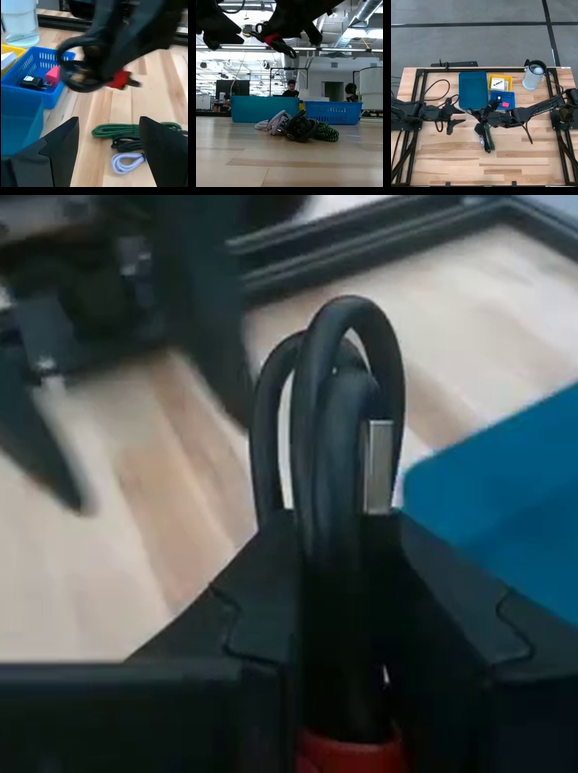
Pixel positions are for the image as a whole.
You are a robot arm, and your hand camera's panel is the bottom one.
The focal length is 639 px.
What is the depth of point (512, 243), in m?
0.55
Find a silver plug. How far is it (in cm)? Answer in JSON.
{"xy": [379, 468], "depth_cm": 9.5}
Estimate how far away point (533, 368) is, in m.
0.43
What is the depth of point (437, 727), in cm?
7.2
